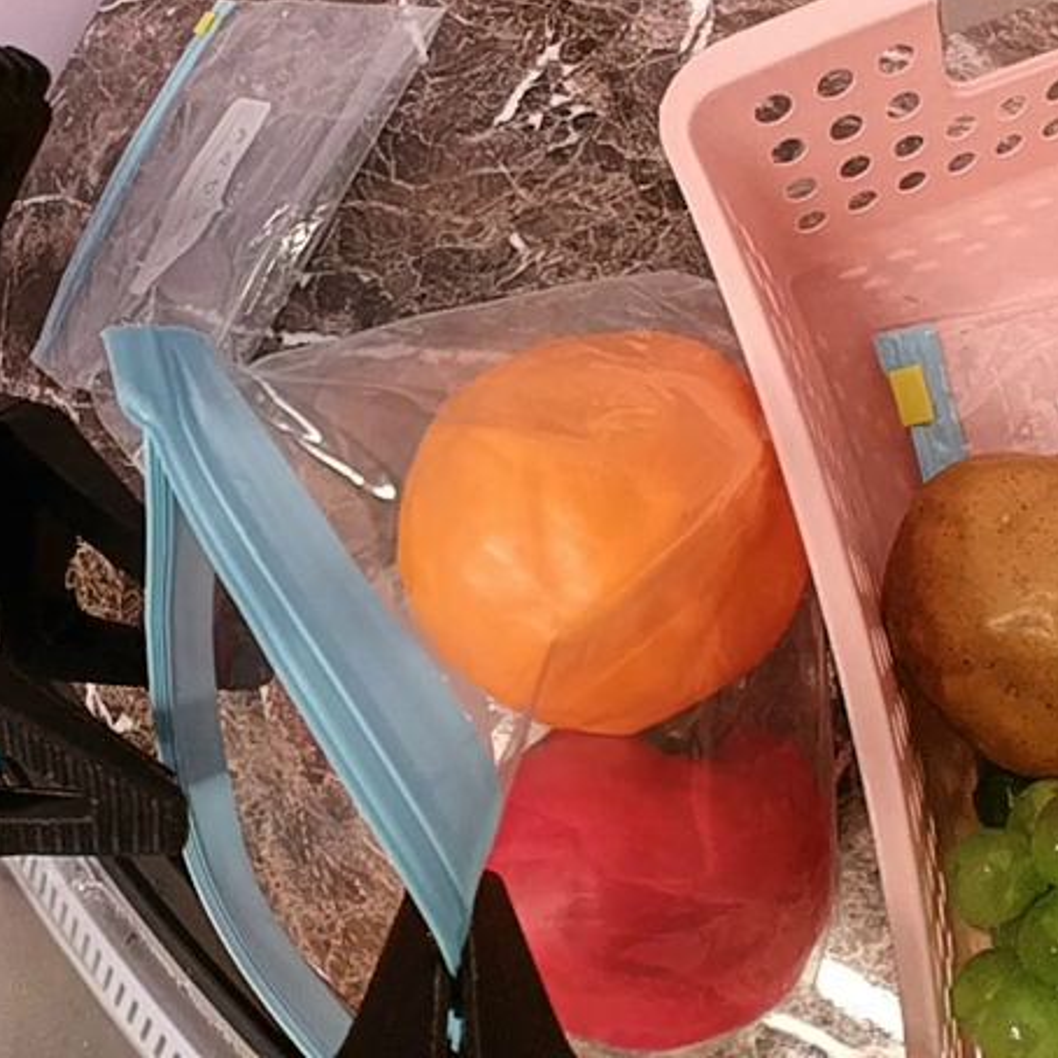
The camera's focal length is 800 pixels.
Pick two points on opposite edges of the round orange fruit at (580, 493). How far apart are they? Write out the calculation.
Actual size ≈ 7.2 cm
Edge pixels: (534, 348), (654, 723)
Apparent size = √((654 − 534)² + (723 − 348)²) = 394 px
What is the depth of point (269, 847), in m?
0.270
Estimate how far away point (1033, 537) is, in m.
0.120
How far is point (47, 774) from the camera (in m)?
0.111
